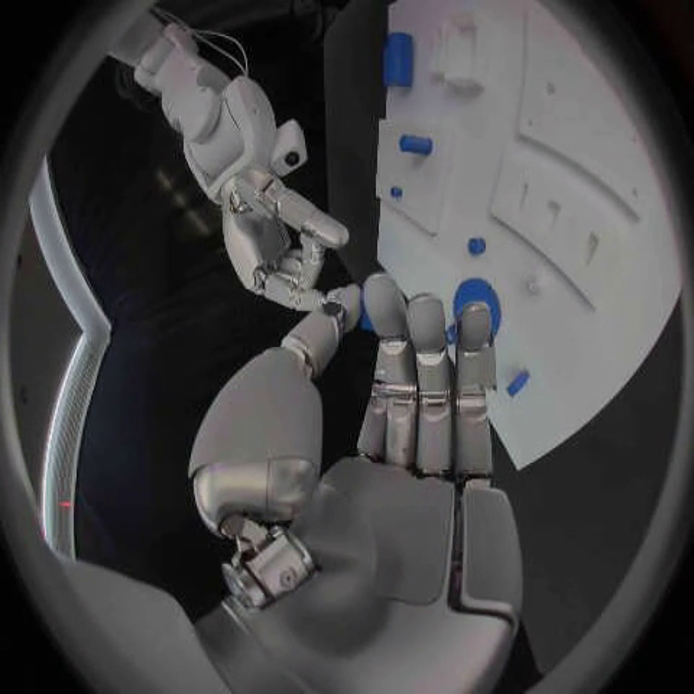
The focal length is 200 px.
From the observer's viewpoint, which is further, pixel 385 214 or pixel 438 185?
pixel 385 214

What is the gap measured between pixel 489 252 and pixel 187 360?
1.14 metres

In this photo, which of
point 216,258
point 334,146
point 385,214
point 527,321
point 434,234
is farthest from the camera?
point 216,258

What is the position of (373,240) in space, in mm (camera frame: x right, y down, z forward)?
(49, -186, 405)

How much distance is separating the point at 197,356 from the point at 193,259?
682 millimetres

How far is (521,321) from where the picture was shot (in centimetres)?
14.6

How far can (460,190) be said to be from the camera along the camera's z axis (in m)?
0.17

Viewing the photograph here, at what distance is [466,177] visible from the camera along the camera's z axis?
0.15 meters

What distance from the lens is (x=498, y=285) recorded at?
162 millimetres

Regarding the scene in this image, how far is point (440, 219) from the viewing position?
20.8cm

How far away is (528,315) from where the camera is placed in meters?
0.14

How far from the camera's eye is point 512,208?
4.65 inches

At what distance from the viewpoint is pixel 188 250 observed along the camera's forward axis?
1.01 m

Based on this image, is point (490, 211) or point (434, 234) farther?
point (434, 234)

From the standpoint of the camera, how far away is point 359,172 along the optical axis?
36.8 centimetres

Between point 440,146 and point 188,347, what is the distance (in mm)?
1162

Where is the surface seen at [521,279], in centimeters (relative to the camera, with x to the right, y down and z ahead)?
(15.4, -4.9, 13.5)

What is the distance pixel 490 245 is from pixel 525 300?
0.179ft

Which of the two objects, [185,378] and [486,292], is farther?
[185,378]

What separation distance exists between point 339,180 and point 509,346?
1.737 feet

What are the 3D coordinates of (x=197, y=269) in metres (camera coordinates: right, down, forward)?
(-1.094, -0.443, 1.111)

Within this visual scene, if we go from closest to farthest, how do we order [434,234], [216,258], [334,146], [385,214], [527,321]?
1. [527,321]
2. [434,234]
3. [385,214]
4. [334,146]
5. [216,258]

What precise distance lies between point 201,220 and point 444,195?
138.8 centimetres
